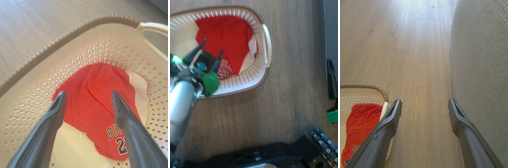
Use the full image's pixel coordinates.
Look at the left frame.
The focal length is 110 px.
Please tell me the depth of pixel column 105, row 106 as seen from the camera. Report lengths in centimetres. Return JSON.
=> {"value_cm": 23}
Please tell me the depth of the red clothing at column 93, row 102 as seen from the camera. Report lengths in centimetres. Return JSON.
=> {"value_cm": 24}
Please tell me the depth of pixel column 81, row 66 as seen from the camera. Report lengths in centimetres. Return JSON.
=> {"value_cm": 24}
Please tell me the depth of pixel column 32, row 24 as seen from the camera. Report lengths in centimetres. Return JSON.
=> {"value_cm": 37}
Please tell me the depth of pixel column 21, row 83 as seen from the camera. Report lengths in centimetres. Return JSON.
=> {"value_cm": 16}
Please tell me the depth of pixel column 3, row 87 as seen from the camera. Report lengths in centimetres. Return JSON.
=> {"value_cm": 15}
